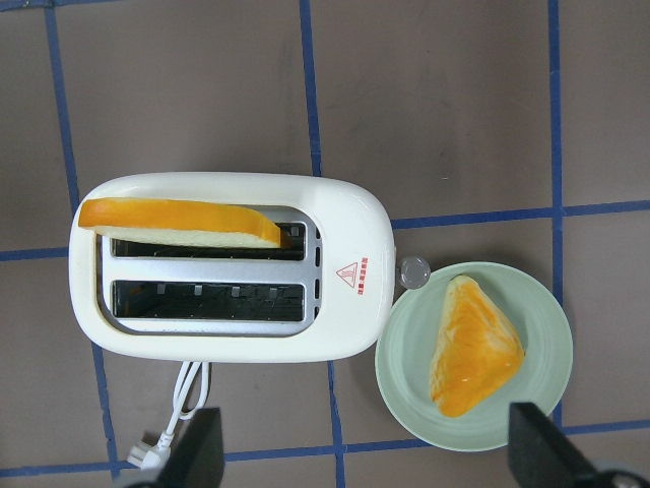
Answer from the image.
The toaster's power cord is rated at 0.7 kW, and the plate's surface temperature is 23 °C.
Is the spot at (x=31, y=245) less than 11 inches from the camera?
nope

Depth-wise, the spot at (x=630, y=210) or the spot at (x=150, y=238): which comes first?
Looks like the spot at (x=150, y=238).

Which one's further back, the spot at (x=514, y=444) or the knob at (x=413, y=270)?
Farther: the knob at (x=413, y=270)

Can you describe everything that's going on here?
A white two-slot toaster sits on a brown tiled surface with blue lines, and a slice of bread with an orange-brown crust rests in its upper slot. To the right, a pale green plate holds a triangular piece of bread, and the toaster's white cord and plug lie below it. Two dark, blurry gripper fingers show at the bottom edge.

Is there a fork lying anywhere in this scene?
No, there is no fork in view.

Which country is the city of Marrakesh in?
Morocco

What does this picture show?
It shows a top-down view of a white toaster with bread in one slot, next to a pale green plate with another piece of bread on it.

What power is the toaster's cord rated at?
The toaster's cord is rated at 0.7 kW.

